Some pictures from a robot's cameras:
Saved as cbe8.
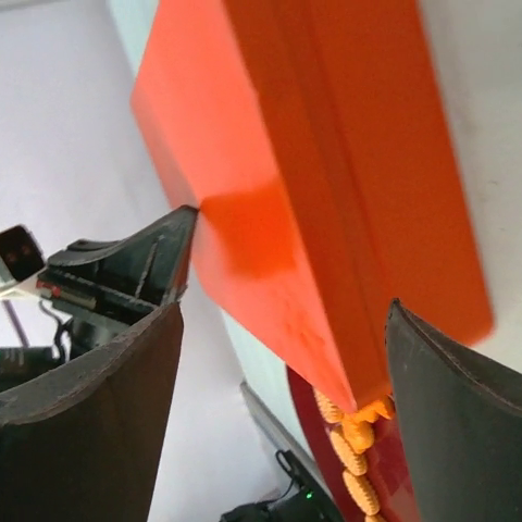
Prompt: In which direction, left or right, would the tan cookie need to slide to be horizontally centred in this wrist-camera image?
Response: Left

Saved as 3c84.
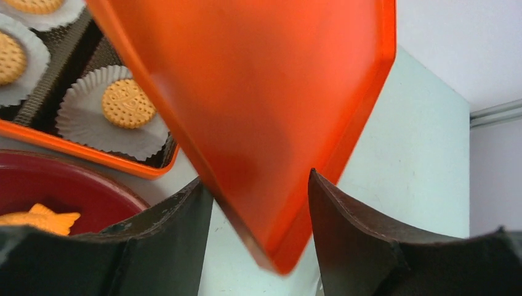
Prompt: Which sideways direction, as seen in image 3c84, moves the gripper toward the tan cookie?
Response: Left

